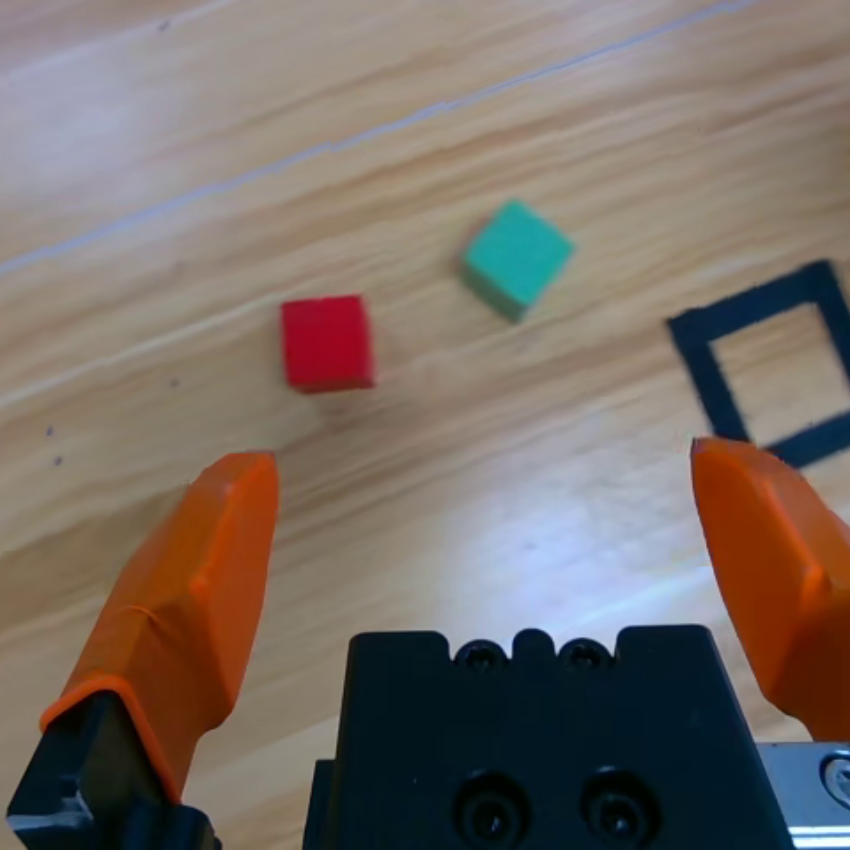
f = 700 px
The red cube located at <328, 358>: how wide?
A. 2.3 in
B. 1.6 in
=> B.
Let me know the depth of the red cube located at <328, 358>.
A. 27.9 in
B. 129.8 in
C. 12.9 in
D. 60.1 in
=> C.
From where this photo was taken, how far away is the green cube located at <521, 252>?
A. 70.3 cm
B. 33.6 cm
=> B.
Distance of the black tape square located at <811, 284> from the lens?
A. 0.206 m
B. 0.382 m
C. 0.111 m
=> B.
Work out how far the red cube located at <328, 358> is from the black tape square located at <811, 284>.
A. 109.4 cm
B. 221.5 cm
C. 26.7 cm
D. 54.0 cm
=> C.
